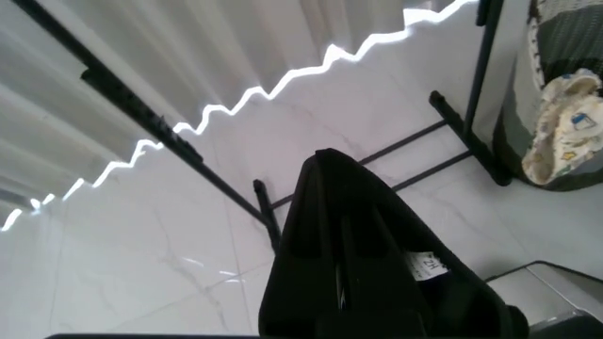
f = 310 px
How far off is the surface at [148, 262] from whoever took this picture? 115.9 centimetres
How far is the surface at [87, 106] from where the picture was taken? 126.9 centimetres
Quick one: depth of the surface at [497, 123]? 92.0 centimetres
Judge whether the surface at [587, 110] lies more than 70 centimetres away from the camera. No
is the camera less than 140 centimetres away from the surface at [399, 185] Yes
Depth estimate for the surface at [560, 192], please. 86.1 centimetres
